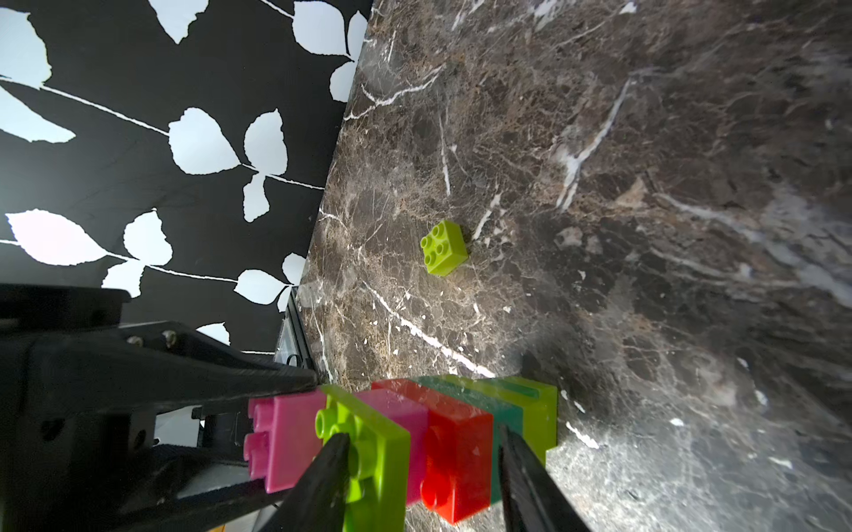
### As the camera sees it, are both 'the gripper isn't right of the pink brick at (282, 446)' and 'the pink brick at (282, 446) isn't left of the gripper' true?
No.

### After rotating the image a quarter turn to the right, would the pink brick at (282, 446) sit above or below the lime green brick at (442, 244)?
Above.

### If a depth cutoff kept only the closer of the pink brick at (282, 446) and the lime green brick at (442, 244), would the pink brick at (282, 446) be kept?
Yes.

